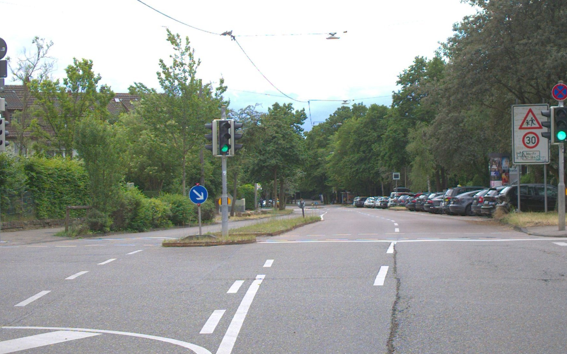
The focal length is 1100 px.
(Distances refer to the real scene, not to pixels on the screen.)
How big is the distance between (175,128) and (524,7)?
60.6 feet

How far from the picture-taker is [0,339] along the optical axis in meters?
9.56

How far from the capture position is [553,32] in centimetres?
3480

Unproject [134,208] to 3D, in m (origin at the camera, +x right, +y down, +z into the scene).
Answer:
(-4.95, 1.03, 36.61)

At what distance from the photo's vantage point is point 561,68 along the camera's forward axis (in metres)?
33.9

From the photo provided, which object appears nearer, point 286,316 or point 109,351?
point 109,351

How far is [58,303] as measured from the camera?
12196mm

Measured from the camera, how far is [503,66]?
3766 cm

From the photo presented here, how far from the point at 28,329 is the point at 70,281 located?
15.0ft

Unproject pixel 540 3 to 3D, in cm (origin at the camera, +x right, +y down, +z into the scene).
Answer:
(837, -560, 3599)

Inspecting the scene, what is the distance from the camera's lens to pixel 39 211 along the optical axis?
38.4m

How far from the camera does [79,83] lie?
218ft

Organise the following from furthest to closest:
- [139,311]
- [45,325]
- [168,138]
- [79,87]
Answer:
[79,87] > [168,138] > [139,311] > [45,325]

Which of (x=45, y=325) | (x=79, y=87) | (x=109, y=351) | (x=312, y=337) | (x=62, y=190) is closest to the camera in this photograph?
(x=109, y=351)

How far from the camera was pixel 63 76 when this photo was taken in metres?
67.7

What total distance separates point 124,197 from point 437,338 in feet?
88.3

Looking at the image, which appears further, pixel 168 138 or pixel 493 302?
pixel 168 138

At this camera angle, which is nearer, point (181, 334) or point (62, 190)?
point (181, 334)

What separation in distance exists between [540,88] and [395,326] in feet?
108

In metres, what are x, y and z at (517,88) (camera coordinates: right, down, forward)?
(8.25, -3.11, 38.95)

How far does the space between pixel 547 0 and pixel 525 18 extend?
1.04 meters

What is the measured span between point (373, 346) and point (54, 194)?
32.1 meters

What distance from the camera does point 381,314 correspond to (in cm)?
1079
